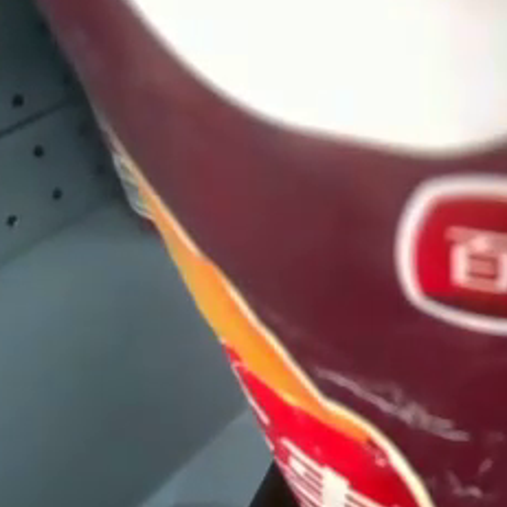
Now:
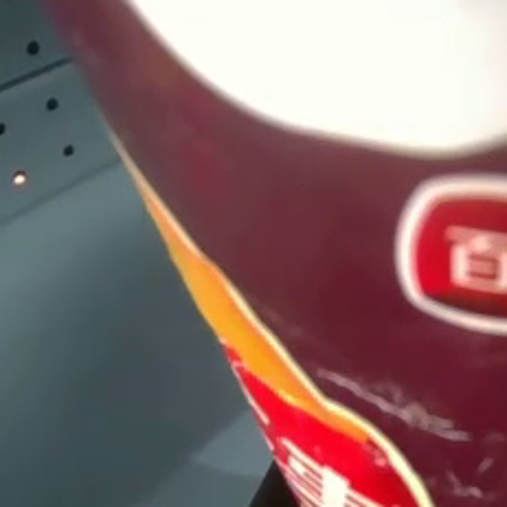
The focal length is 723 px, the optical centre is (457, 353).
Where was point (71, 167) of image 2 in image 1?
[61, 210]
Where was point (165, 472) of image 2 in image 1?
[155, 489]
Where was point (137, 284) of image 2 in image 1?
[126, 314]
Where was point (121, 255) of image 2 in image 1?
[111, 289]
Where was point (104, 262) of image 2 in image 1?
[94, 296]
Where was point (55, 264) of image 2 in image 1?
[49, 301]
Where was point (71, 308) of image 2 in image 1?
[64, 341]
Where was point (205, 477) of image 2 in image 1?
[193, 491]
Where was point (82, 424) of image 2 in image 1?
[76, 448]
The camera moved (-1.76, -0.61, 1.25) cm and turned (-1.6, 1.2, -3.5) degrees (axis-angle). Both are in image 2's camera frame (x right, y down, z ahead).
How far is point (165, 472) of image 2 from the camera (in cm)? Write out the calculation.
Match in image 1: (155, 489)
Lens distortion: small
With the camera's turn undone = (155, 489) rotated by (1.6, -1.2, 3.5) degrees = (131, 450)
Parallax in x = 131 - 165 = -34 px
Pixels from centre = 131 - 457 = -326 px
Depth = (focal length · move right - pixels from centre · move ahead) / parallax = (723 · (-1.76) - (-326) · 1.25) / (-34) = (-1272.48 - (-407.5)) / (-34) = -864.98 / (-34) = 25.4 cm
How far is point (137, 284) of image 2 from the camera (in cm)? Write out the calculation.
Match in image 1: (126, 314)
Lens distortion: small
With the camera's turn undone = (126, 314) rotated by (1.6, -1.2, 3.5) degrees = (110, 272)
Parallax in x = 110 - 137 = -27 px
Pixels from centre = 110 - 457 = -347 px
Depth = (focal length · move right - pixels from centre · move ahead) / parallax = (723 · (-1.76) - (-347) · 1.25) / (-27) = (-1272.48 - (-433.75)) / (-27) = -838.73 / (-27) = 31.1 cm
